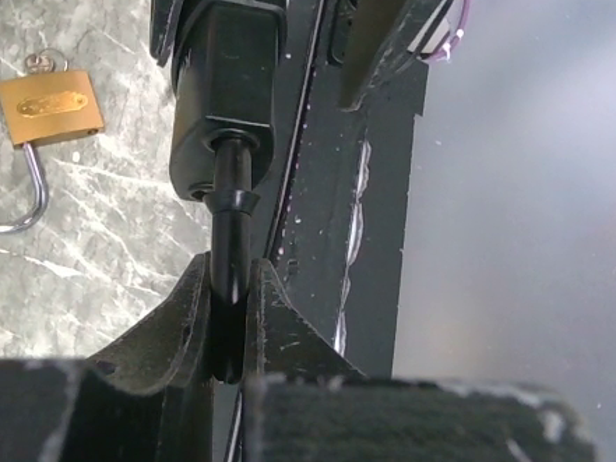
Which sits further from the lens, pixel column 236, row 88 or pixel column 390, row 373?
pixel column 390, row 373
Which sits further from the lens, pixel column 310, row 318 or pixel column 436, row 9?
pixel column 310, row 318
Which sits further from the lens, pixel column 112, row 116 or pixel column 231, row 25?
pixel column 112, row 116
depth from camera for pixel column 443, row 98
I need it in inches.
22.8 inches
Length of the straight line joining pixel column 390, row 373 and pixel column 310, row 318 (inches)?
3.3 inches
